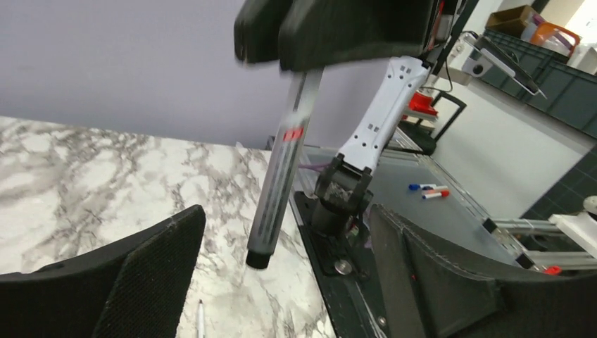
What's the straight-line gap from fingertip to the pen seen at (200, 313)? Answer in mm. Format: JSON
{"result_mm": 285}

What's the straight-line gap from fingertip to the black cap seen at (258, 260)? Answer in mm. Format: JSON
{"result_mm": 40}

